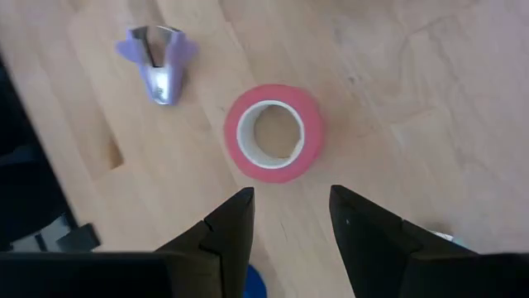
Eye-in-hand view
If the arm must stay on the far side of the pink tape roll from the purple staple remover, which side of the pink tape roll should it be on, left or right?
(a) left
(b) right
(b) right
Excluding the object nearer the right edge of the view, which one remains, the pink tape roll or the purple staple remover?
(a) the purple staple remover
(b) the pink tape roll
(a) the purple staple remover
